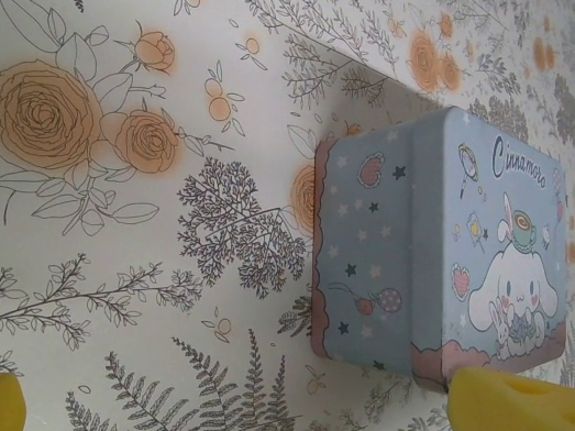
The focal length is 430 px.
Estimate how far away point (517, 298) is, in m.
0.229
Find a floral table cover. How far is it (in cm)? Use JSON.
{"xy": [97, 137], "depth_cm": 16.5}
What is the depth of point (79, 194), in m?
0.160
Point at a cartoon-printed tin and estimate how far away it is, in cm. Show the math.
Location: (439, 234)
Edges: (439, 110), (439, 389)
Apparent size = 389 - 110 = 279 px
Physical size ≈ 12.1 cm
Depth = focal length × physical size / apparent size = 430 × 12.1 / 279 = 18.6 cm
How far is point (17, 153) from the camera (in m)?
0.148
